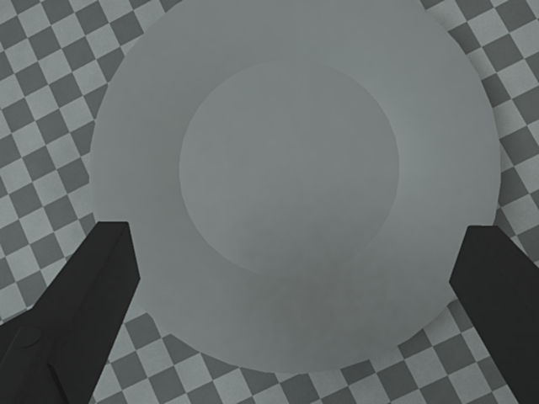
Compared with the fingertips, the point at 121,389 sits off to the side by eight centimetres to the left.
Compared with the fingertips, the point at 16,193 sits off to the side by fourteen centimetres to the left.
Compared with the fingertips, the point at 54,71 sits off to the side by twelve centimetres to the left.
